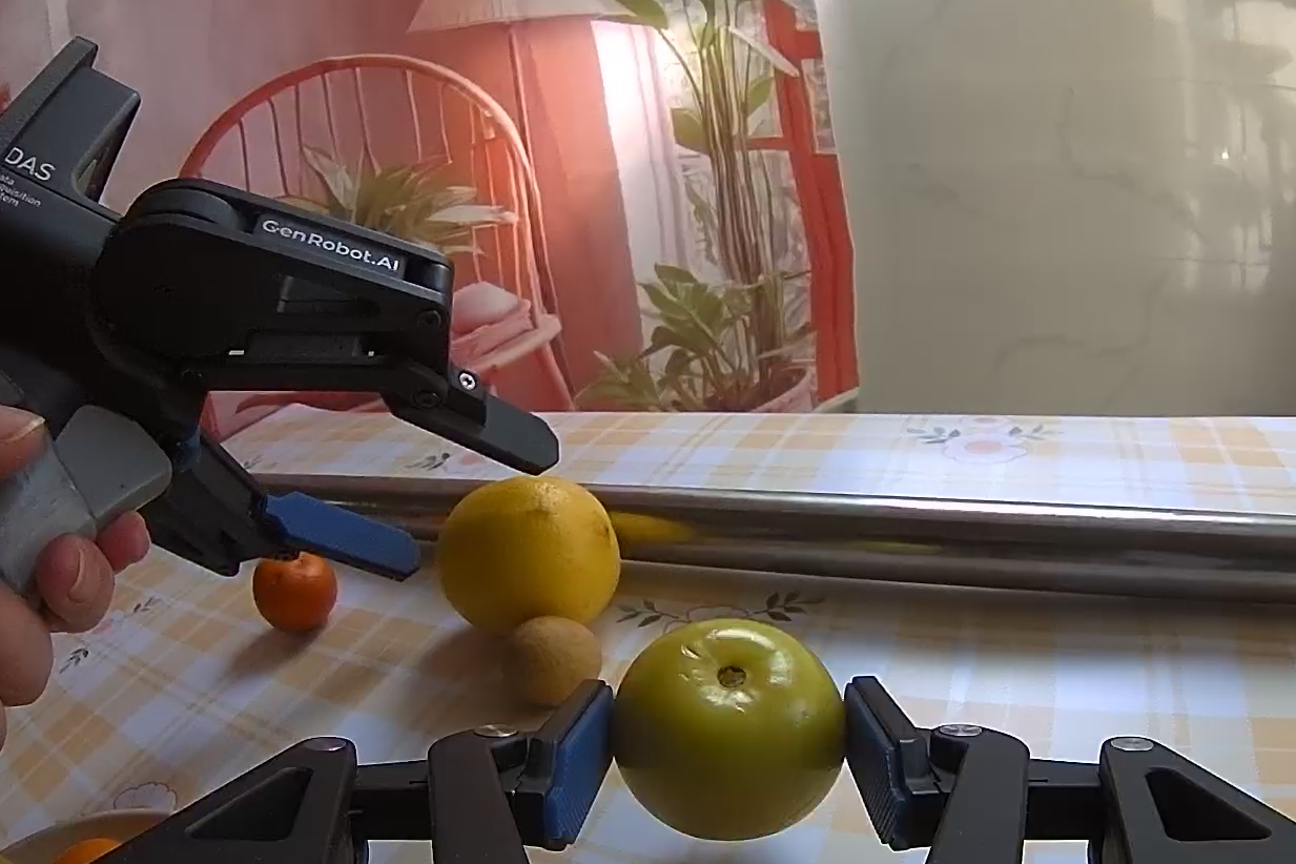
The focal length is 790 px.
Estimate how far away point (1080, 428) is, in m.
0.348
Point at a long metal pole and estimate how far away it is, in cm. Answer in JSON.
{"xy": [1019, 547], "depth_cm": 22.9}
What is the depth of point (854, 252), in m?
1.150
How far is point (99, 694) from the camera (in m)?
0.257
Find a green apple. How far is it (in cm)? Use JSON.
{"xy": [726, 713], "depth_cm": 12.3}
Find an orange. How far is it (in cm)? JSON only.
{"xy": [294, 594], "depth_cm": 27.1}
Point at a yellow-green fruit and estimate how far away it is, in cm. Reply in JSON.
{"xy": [522, 547], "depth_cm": 23.4}
